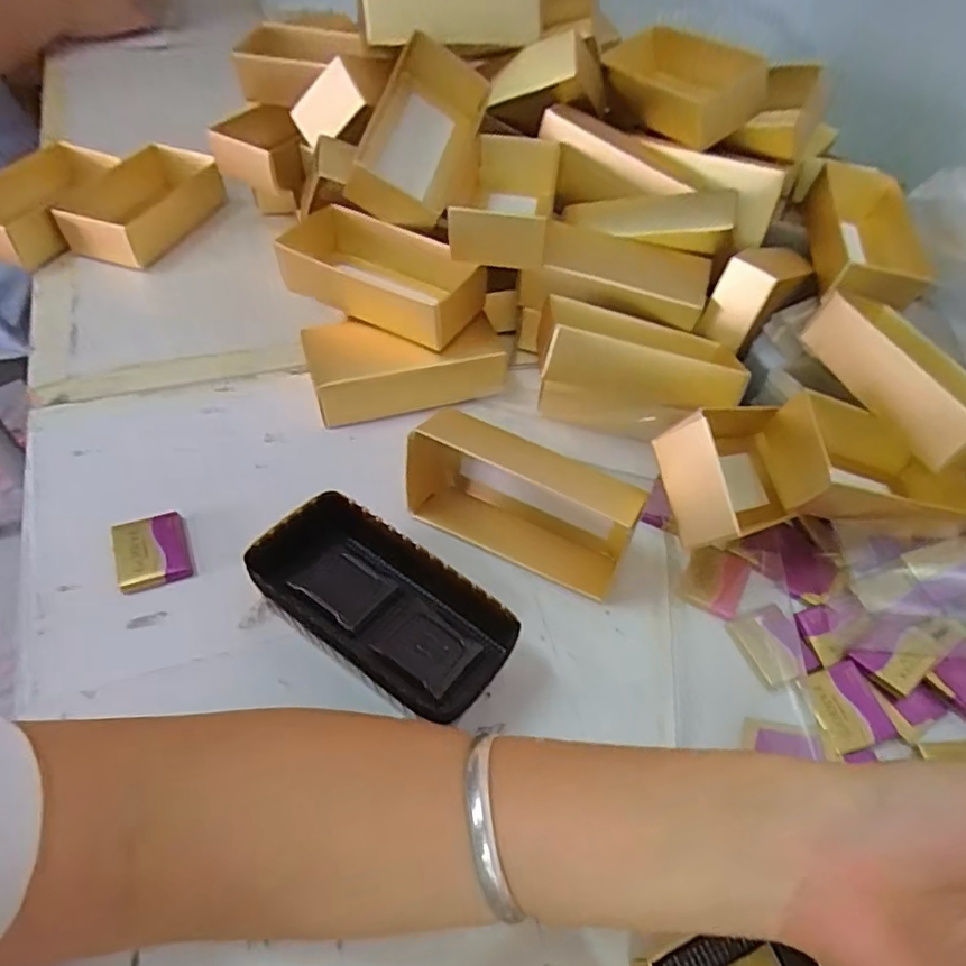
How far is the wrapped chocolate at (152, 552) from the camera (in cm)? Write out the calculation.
Edge pixels: (114, 562), (190, 543)
Physical span ~ 3.9 cm
Span in pixels = sqrt((190 - 114)**2 + (562 - 543)**2) = 78 px
Focal length ~ 630 px
Distance = focal length * physical span / span in pixels = 630 * 3.9 / 78 = 31.5 cm
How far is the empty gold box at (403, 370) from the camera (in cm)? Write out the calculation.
Edge pixels: (310, 378), (504, 341)
Physical span ~ 12.4 cm
Span in pixels = sqrt((504 - 310)**2 + (378 - 341)**2) = 197 px
Distance = focal length * physical span / span in pixels = 630 * 12.4 / 197 = 39.7 cm
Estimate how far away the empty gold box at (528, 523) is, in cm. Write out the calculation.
Edge pixels: (406, 450), (627, 548)
Physical span ~ 12.7 cm
Span in pixels = sqrt((627 - 406)**2 + (548 - 450)**2) = 242 px
Distance = focal length * physical span / span in pixels = 630 * 12.7 / 242 = 33.1 cm
